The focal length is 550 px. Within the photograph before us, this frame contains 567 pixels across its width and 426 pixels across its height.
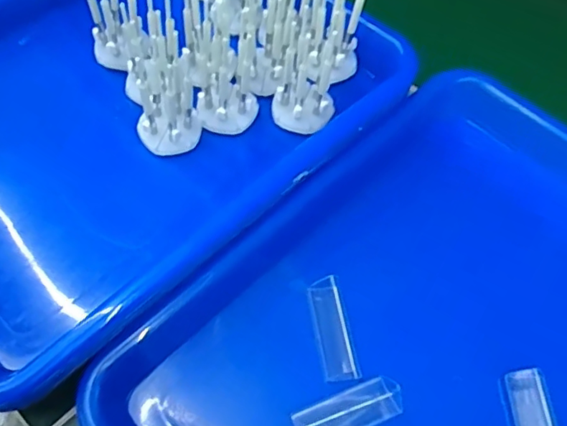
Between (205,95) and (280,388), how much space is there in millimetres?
180

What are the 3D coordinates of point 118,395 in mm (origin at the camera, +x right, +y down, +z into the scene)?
(-84, 92, 267)

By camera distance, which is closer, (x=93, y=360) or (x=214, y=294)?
(x=93, y=360)

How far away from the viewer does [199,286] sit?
0.958ft

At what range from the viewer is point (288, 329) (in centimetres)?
30.7

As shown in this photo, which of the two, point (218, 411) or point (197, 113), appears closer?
point (218, 411)

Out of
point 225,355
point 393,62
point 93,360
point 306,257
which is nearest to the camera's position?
point 93,360

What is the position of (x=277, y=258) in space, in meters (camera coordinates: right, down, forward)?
(-0.004, 0.027, 0.323)

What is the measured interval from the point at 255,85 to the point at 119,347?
7.54 inches

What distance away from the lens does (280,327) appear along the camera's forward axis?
0.31m

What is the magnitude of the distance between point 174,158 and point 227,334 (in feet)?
0.37

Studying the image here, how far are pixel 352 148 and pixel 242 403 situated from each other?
0.17 meters

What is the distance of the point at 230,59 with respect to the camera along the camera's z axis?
0.36 meters

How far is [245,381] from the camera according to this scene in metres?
0.29

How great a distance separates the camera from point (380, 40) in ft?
1.22

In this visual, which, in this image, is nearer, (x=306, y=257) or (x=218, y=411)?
(x=218, y=411)

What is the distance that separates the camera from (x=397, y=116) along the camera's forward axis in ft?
1.20

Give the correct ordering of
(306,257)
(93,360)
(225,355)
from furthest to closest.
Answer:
(306,257) > (225,355) > (93,360)

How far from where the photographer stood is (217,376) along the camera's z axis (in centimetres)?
28.8

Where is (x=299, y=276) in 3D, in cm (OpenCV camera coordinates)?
(0.9, 3.7, 32.3)

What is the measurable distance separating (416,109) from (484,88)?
4.4 cm

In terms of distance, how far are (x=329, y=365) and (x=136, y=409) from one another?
10.4cm

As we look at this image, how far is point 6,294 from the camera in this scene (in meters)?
0.28
